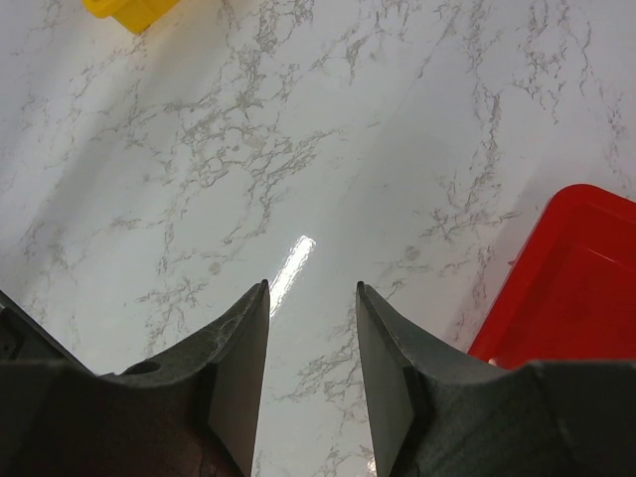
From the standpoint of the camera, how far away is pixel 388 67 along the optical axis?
37.9 cm

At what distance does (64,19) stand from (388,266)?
0.515 metres

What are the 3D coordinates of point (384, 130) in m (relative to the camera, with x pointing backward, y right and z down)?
(-0.371, 0.065, -0.104)

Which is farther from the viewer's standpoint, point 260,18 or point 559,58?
point 260,18

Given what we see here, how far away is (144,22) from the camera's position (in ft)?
1.469

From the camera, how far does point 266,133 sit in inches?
15.76

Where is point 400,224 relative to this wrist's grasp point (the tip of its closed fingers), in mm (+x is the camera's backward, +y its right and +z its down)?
(-206, 79, -35)

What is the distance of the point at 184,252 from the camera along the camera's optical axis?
1.327 feet

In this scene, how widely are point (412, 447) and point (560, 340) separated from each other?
0.301m

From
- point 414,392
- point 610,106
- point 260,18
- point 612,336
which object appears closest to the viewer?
point 414,392

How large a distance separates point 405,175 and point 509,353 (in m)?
0.175

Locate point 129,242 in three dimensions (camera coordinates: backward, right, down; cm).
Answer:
(-42.2, -20.4, 0.4)

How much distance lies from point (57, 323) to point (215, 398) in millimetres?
456

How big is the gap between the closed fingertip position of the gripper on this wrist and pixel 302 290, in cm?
22.1

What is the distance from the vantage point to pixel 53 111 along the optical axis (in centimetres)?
47.6

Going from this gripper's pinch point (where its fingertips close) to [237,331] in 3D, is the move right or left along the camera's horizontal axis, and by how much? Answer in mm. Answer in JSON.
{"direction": "left", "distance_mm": 18}

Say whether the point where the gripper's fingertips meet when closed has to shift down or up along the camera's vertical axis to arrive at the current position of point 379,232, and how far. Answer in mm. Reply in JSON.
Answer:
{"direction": "up", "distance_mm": 28}

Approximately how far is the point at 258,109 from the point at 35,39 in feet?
1.129

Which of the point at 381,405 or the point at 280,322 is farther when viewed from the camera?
the point at 280,322

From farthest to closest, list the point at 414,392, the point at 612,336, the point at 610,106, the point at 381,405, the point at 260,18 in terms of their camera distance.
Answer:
the point at 260,18 → the point at 610,106 → the point at 612,336 → the point at 381,405 → the point at 414,392

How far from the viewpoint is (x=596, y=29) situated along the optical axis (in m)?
0.338

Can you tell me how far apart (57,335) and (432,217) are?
42.2 centimetres

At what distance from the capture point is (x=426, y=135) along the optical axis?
0.361 metres

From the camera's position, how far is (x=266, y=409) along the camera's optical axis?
0.361 m

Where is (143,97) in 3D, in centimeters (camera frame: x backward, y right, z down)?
(-44.5, -19.9, -16.4)

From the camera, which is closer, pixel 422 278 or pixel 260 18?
pixel 422 278

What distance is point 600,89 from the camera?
0.330 metres
